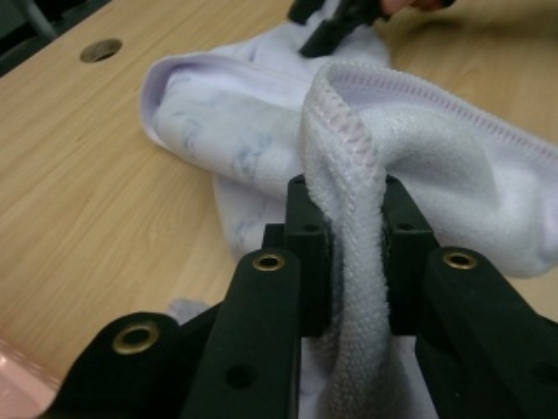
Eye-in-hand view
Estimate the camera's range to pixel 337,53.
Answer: The camera is 0.33 metres from pixel 337,53.
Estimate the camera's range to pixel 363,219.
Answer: The camera is 0.09 metres from pixel 363,219.
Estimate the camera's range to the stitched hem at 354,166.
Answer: The camera is 0.09 metres from the stitched hem at 354,166.
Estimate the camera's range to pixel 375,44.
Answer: The camera is 0.34 metres from pixel 375,44.
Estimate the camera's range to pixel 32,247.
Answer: The camera is 0.29 metres from pixel 32,247.
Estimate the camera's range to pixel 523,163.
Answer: The camera is 0.15 metres from pixel 523,163.
